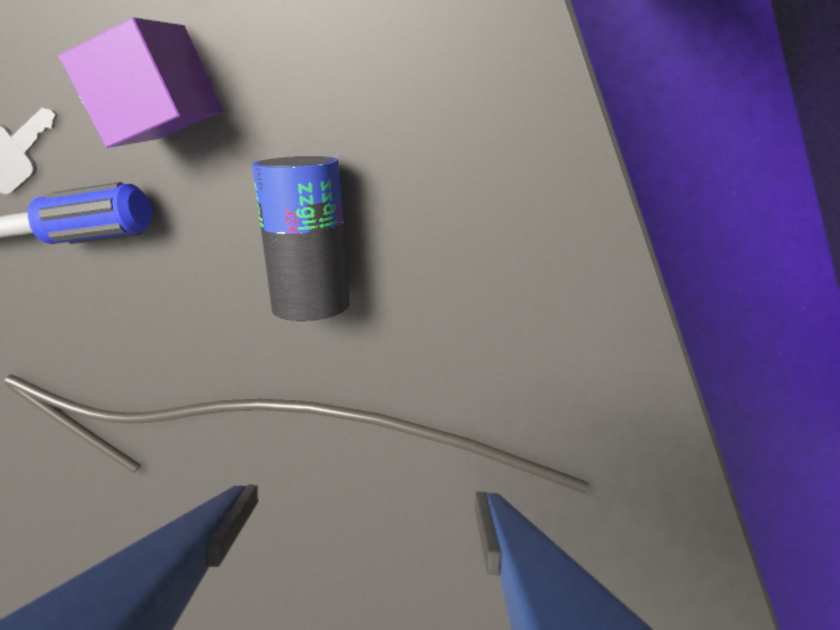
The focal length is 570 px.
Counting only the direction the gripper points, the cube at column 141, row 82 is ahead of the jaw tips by 3.7 inches.
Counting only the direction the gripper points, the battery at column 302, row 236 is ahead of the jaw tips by 4.0 inches.
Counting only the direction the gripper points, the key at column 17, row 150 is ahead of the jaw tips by 5.7 inches.
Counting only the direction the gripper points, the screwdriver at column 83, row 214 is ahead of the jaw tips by 4.9 inches.
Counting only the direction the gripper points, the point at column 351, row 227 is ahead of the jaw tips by 5.1 inches.
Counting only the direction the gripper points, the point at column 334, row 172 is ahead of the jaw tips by 4.1 inches.
